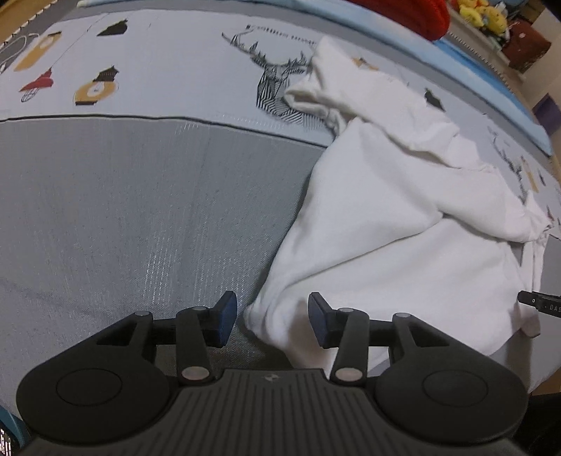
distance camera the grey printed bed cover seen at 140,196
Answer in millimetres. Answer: 213 mm
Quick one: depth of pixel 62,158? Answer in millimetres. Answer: 203 mm
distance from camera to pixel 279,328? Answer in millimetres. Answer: 163 mm
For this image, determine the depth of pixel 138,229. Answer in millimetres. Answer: 203 mm
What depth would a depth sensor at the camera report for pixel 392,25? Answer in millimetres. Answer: 505 mm
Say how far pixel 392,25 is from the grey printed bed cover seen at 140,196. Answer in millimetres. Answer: 785 mm
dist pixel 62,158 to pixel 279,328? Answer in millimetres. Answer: 274 mm
